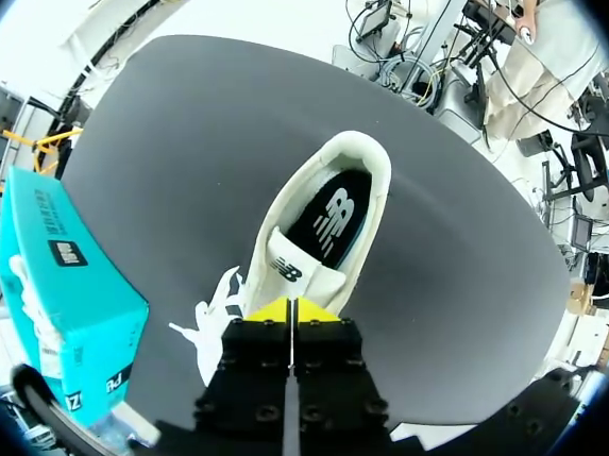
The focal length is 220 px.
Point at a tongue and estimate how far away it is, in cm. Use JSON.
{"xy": [298, 275], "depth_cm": 13.9}
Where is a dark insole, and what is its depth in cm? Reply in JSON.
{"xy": [325, 229], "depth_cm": 19.0}
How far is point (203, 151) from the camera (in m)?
0.26
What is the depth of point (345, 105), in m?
0.25
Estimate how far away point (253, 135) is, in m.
0.26
